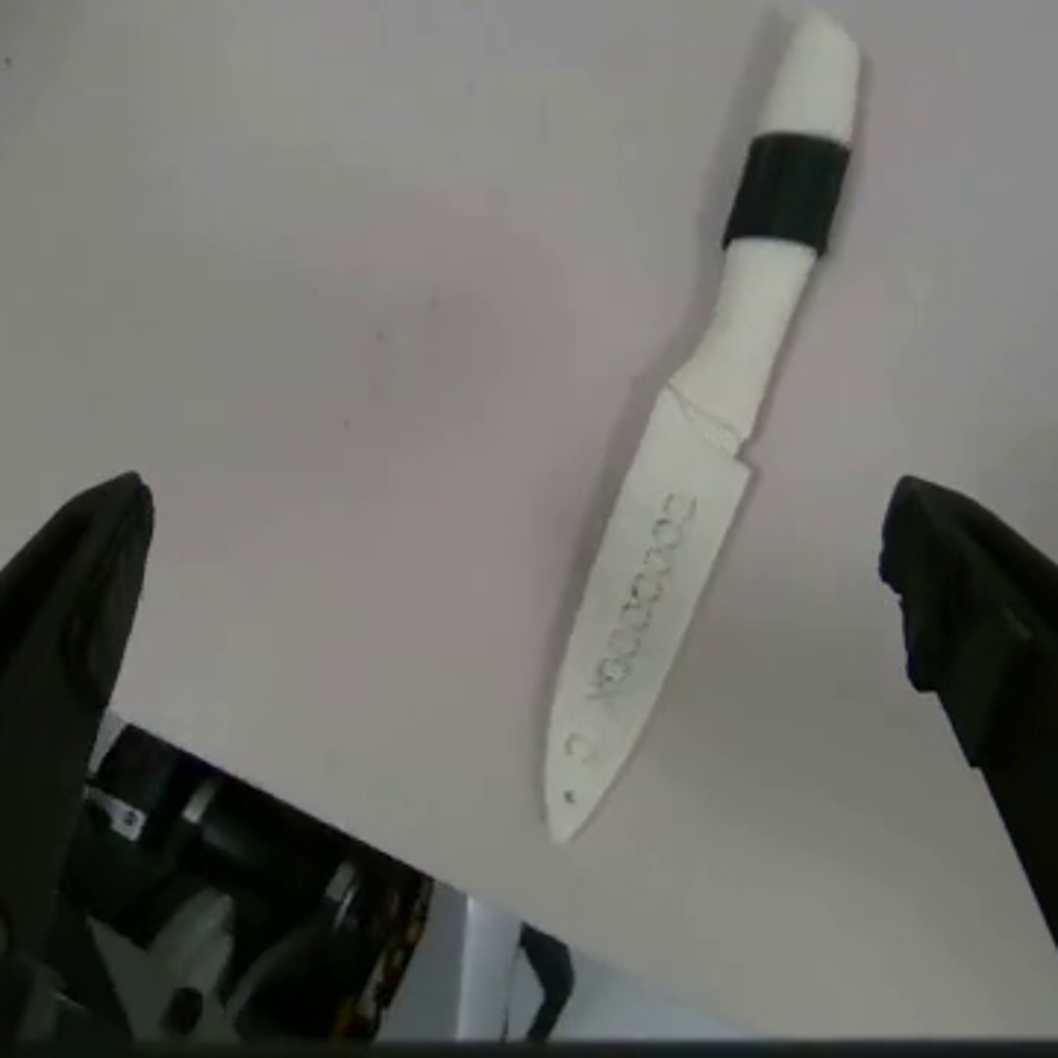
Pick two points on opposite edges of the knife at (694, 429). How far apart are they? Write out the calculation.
Real size ≈ 2.1 cm
Endpoints: (654, 414), (740, 446)
Apparent size = sqrt((740 - 654)^2 + (446 - 414)^2) = 92 px
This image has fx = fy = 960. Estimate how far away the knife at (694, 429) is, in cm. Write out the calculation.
Depth = focal length * real size / apparent size = 960 * 2.1 / 92 = 21.9 cm
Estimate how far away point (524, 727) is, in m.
0.224
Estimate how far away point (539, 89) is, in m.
0.214
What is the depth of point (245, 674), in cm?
23.7
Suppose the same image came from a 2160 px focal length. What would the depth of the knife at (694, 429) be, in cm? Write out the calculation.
Depth = focal length * real size / apparent size = 2160 * 2.1 / 92 = 49.3 cm
